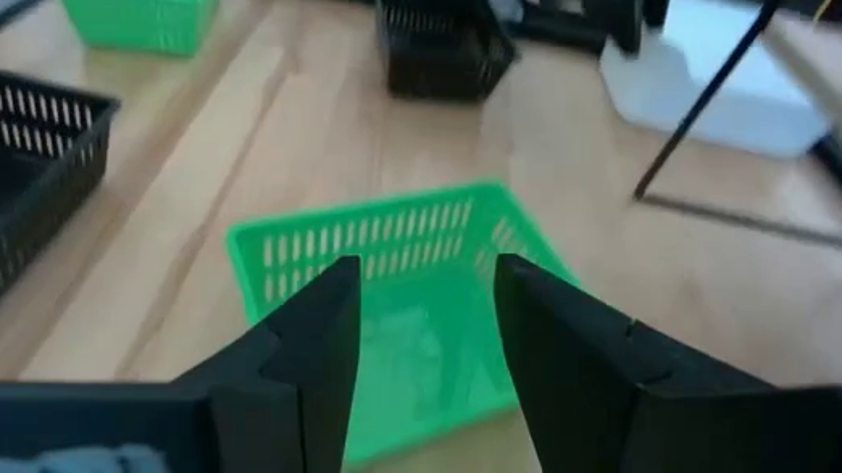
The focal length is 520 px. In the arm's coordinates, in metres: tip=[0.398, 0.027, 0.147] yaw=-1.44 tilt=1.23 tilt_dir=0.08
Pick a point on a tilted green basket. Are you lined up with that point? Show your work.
Tilted green basket: at (407, 294)
Where the gripper would land if lowered straight down: below the image
Error right in the image ≈ 0.028 m
Error up in the image ≈ 0.114 m
Image right, in the arm's axes = (cos(yaw), sin(yaw)) = (cos(-1.44), sin(-1.44)) = (0.130, -0.991)
Image up, in the arm's axes = (-sin(yaw), cos(yaw)) = (0.991, 0.130)
Move = error right × image right + error up × image up = 0.028 × (0.130, -0.991) + 0.114 × (0.991, 0.130) = (0.117, -0.013) m
New position = tip + move = (0.398, 0.027) + (0.117, -0.013) = (0.515, 0.014) m
Distance to move = √(0.117² + (-0.013)²) = 0.118 m
Lined up (within 0.02 m)? 0.118 ≥ 0.02, so no
